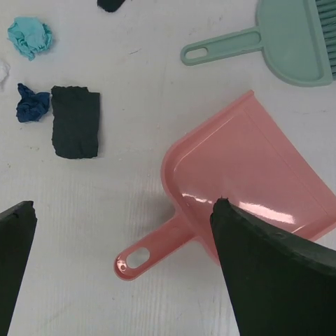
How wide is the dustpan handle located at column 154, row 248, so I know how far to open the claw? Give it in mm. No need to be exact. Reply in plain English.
Around 26 mm across.
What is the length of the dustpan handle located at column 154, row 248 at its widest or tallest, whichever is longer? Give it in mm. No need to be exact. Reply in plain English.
My estimate is 78 mm.
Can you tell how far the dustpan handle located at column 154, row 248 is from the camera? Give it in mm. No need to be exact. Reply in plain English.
Roughly 277 mm.
